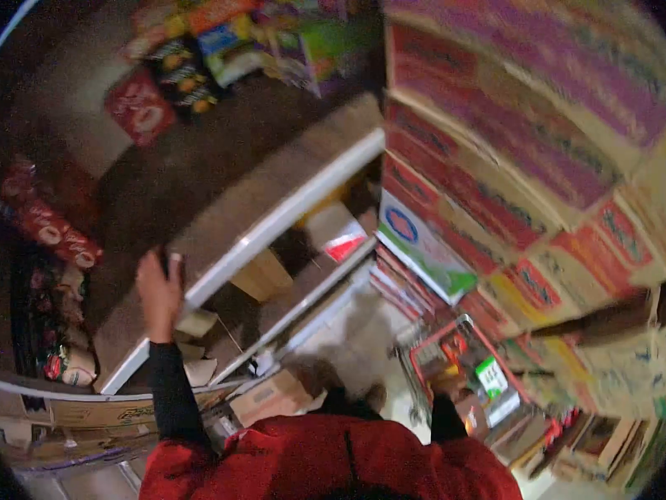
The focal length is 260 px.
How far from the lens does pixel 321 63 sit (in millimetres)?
415

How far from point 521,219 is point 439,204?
0.170 metres

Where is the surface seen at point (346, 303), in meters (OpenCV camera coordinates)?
(0.068, 0.273, 1.305)

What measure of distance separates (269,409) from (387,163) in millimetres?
1065

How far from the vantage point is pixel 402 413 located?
1.083 meters

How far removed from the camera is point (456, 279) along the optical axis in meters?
0.581

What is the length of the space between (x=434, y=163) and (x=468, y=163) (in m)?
0.080

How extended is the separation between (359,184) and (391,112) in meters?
0.474

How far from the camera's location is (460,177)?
34.2 centimetres

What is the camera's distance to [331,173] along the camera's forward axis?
1.339 ft

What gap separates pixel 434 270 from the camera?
2.113 ft

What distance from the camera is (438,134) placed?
0.315 m

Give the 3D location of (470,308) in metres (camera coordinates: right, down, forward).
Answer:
(0.409, 0.176, 0.674)

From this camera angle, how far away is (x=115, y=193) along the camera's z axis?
16.79 inches

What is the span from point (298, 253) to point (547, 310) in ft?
2.407

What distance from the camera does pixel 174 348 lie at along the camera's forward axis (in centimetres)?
30.7

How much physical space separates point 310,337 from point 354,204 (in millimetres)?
778

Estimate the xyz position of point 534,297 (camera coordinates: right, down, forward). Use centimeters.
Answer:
(42.4, 10.2, 40.9)
